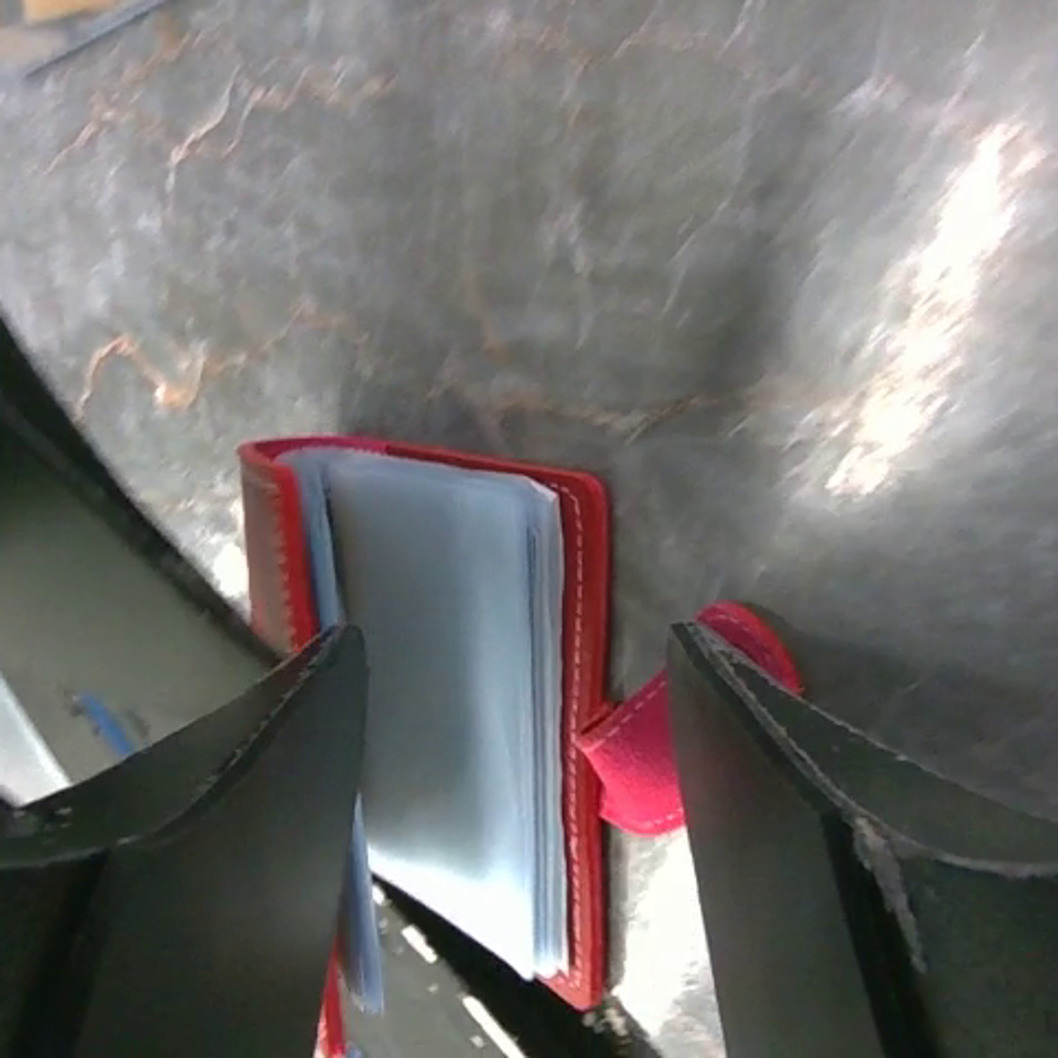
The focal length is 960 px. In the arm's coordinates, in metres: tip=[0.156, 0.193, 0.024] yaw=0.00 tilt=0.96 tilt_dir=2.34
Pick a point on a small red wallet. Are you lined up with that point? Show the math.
Small red wallet: pixel (274, 505)
Spot straight below the gripper: (583, 618)
Gap right in the image ≈ -0.064 m
Gap up in the image ≈ 0.012 m
Image right, in the arm's axes = (cos(yaw), sin(yaw)) = (cos(0.00), sin(0.00)) = (1.000, 0.000)
Image up, in the arm's axes = (-sin(yaw), cos(yaw)) = (0.000, 1.000)
Move = gap right × image right + gap up × image up = -0.064 × (1.000, 0.000) + 0.012 × (0.000, 1.000) = (-0.064, 0.012) m
New position = tip + move = (0.156, 0.193) + (-0.064, 0.012) = (0.092, 0.205) m
Distance to move = √((-0.064)² + 0.012²) = 0.065 m
Lined up (within 0.02 m)? 0.065 ≥ 0.02, so no
